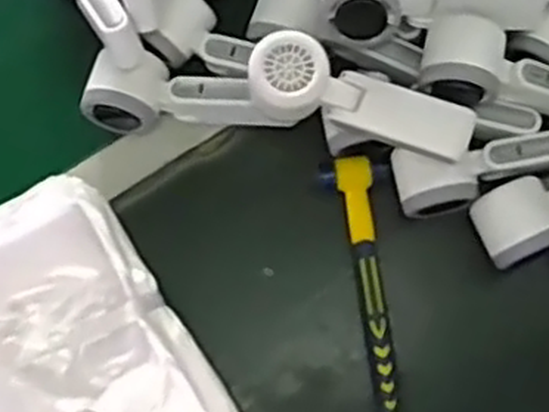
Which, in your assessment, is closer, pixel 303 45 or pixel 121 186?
pixel 303 45

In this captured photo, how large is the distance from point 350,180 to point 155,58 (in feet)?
0.596

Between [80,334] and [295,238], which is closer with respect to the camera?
[80,334]

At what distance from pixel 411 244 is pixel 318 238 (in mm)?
73

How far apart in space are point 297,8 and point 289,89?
0.101m

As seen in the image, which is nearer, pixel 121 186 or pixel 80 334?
pixel 80 334

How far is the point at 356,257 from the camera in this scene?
671 mm

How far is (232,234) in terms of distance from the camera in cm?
69.3

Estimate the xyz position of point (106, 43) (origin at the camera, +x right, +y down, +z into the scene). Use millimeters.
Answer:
(-131, -127, 682)

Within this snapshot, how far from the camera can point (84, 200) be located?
640mm

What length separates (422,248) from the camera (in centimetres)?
67.9

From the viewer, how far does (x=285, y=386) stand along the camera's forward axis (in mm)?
669

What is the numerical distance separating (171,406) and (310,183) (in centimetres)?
19.6

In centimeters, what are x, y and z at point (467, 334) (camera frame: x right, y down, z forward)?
(14.9, 9.8, 67.5)

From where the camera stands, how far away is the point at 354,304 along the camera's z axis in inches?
26.22

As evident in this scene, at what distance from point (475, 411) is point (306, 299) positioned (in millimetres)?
153

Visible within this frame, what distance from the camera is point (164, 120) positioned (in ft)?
2.322

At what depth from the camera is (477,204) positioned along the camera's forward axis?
0.650 metres

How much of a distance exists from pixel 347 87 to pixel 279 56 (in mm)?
55

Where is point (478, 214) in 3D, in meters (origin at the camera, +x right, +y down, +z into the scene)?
(0.153, 0.007, 0.649)

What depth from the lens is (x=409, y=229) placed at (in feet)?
2.231
